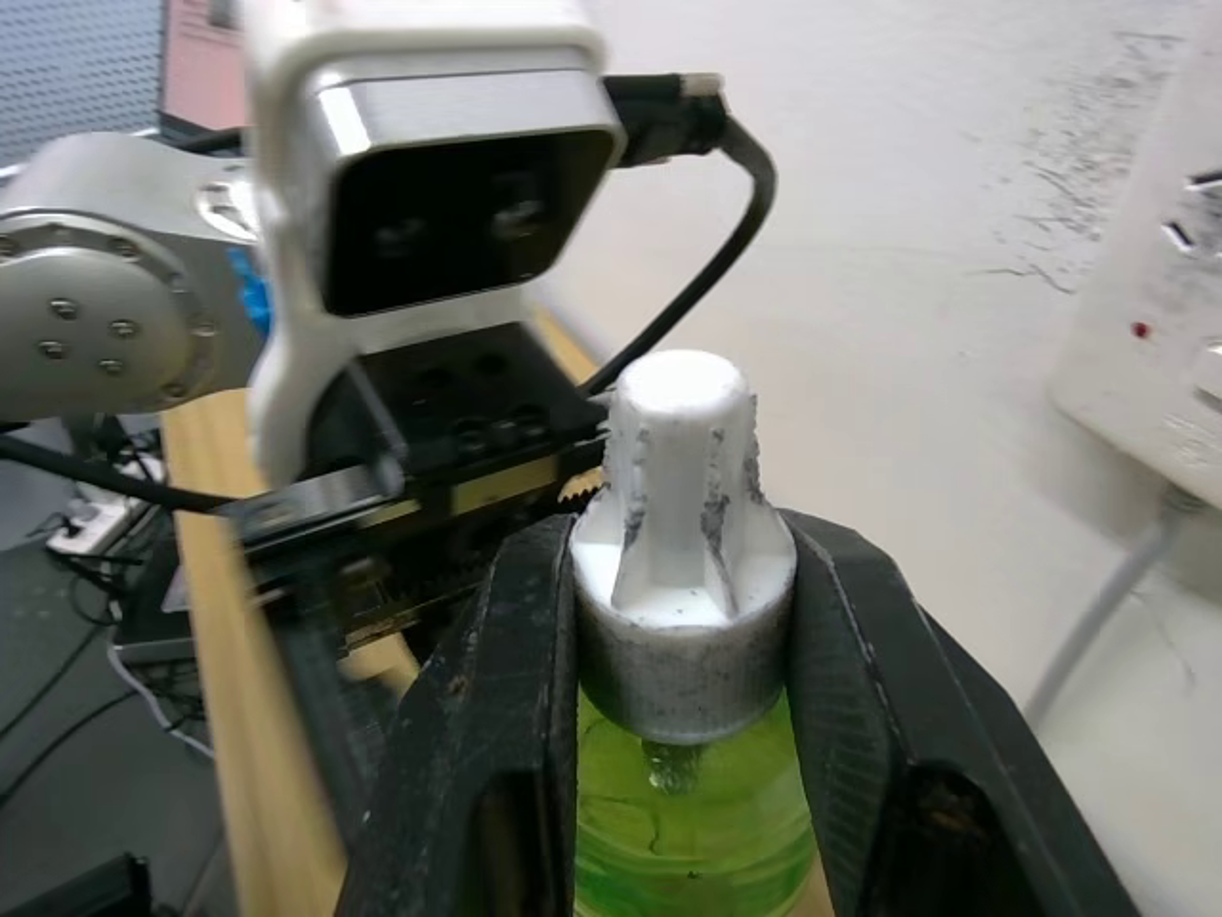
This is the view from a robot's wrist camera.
Prompt: The small white cap seen at (684, 558) is how far from the tiny translucent green wick bottle seen at (707, 650) (millimeters)? No need to be exact.
Response: 9 mm

Prompt: 10 mm of clearance, enough for the small white cap seen at (684, 558)? (Y/N)
Response: N

Prompt: From end to end, how long is the small white cap seen at (684, 558) (millimeters)? No need to be exact.
Response: 42 mm

